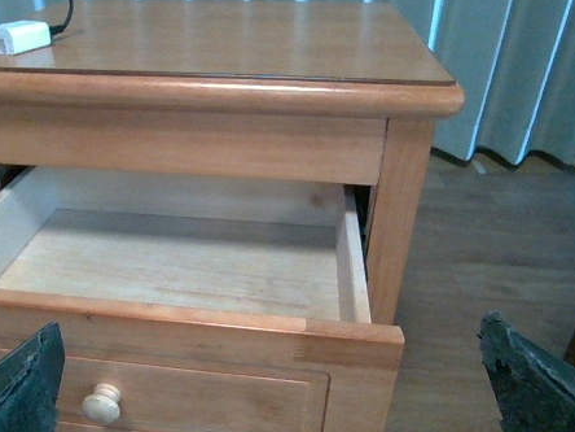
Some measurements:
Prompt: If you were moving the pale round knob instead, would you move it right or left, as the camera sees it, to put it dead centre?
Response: Right

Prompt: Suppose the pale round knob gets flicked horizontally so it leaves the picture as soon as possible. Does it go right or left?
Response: Left

